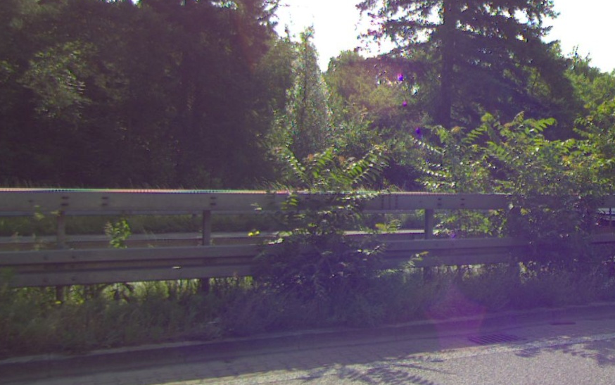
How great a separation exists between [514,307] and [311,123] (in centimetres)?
3315

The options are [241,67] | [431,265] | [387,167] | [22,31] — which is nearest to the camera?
[431,265]

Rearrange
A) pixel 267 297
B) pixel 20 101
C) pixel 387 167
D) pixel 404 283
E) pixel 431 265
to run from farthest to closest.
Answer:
pixel 387 167 > pixel 20 101 > pixel 431 265 > pixel 404 283 > pixel 267 297

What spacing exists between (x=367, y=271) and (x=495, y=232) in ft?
7.58

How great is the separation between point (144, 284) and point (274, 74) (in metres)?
39.5

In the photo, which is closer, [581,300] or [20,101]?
[581,300]

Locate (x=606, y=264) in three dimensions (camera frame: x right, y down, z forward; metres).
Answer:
(3.98, 0.94, 8.76)

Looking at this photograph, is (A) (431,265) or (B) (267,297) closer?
(B) (267,297)

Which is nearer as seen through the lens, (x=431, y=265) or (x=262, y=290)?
(x=262, y=290)

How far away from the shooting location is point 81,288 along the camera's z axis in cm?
682

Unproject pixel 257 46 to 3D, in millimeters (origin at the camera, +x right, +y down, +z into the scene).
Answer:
(-2525, -7444, 37700)

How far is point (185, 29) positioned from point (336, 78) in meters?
23.7

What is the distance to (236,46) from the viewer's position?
34437mm

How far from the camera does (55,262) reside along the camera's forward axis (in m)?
6.70

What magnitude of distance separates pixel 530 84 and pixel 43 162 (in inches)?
1110

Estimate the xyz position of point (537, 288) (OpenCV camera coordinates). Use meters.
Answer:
(2.65, 1.08, 7.68)

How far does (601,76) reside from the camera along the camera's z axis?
1916 inches

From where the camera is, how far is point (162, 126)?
3224cm

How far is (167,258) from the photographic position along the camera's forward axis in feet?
23.2

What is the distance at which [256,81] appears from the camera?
108 feet

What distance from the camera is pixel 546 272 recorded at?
7.88 metres

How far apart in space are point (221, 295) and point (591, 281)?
453cm

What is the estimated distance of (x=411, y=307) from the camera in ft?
23.6
